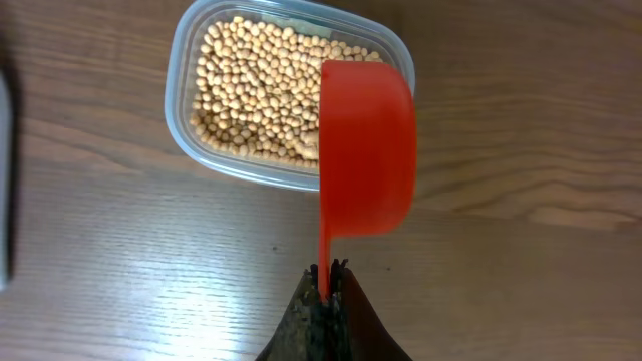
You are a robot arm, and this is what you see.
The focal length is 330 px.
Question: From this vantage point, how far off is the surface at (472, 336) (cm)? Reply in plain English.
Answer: The estimated depth of the surface at (472, 336) from the camera is 33.5 cm.

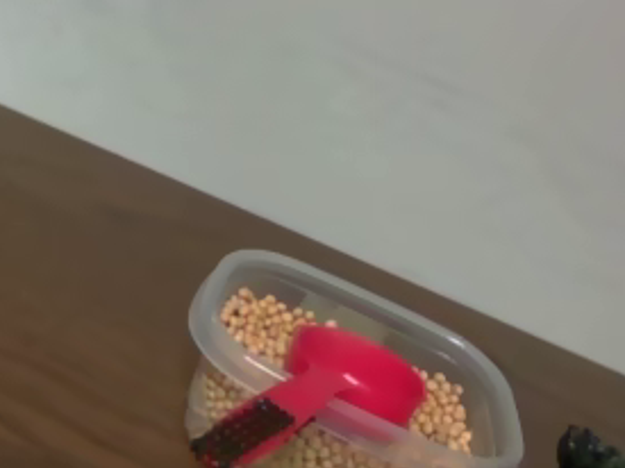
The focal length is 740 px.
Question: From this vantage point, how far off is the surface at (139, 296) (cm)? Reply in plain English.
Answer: The estimated depth of the surface at (139, 296) from the camera is 44.7 cm.

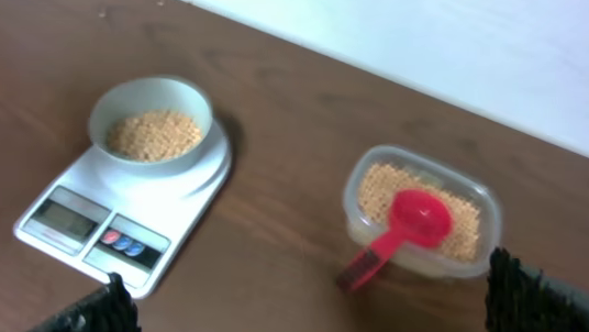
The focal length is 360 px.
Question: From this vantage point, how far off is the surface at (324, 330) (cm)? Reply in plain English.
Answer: The estimated depth of the surface at (324, 330) from the camera is 35.1 cm.

